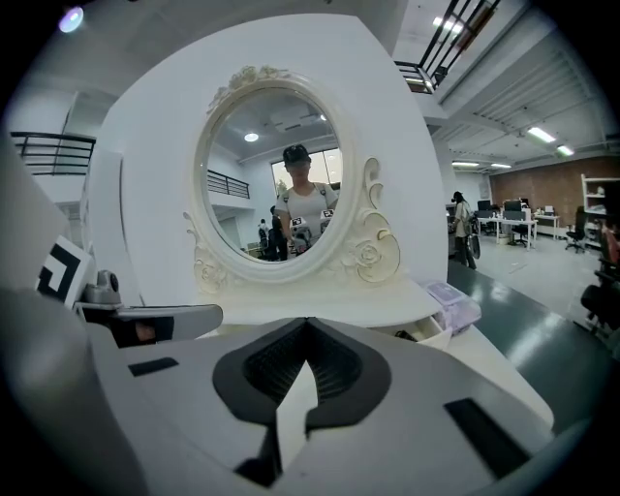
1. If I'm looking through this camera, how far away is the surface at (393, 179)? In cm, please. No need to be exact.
33 cm
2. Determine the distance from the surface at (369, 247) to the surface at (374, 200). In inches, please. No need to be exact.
5 in
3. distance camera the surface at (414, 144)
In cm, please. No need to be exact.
31 cm
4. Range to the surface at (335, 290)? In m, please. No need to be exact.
0.38 m
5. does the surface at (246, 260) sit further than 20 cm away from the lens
Yep
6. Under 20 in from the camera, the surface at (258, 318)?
Yep
